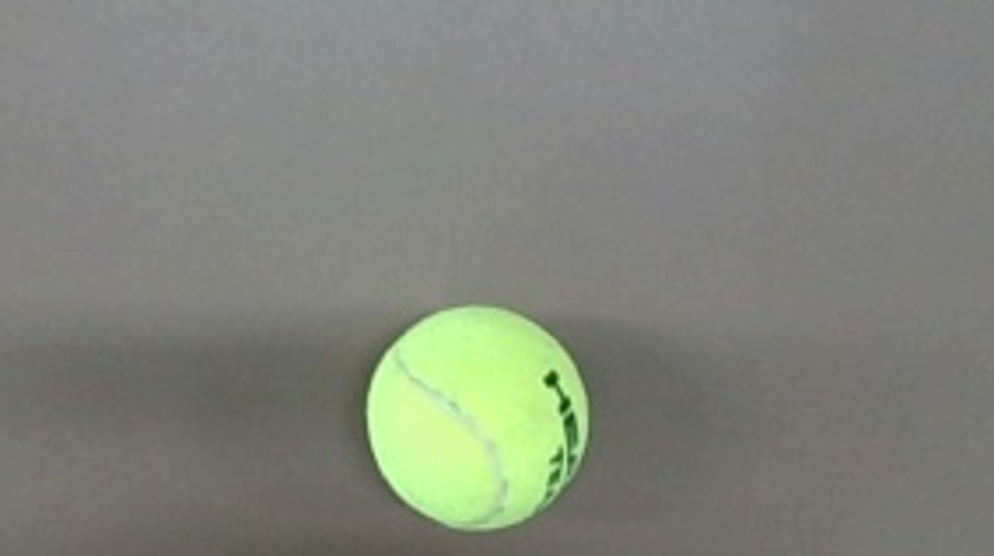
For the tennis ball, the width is 6.6 cm.
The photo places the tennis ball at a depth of 38.8 cm.
